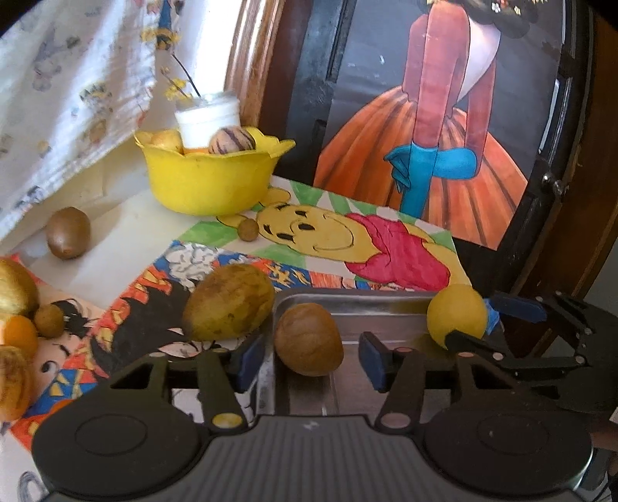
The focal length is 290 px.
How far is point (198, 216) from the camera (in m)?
0.348
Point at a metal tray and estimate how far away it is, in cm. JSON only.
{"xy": [393, 316], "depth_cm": 25.7}
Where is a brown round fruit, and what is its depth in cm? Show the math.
Pixel: (308, 338)
Opposite edges: (295, 305), (318, 376)
Size in the image = √((318 − 295)² + (376 − 305)²) = 75 px
Real size ≈ 4.8 cm
Distance from the camera = focal length × real size ÷ size in the image = 290 × 4.8 ÷ 75 = 18.6 cm
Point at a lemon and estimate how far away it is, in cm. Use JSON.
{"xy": [458, 307], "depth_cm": 20.6}
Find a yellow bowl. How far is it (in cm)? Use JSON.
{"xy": [192, 184], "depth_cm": 29.3}
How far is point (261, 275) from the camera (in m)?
0.200
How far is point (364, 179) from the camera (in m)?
0.695
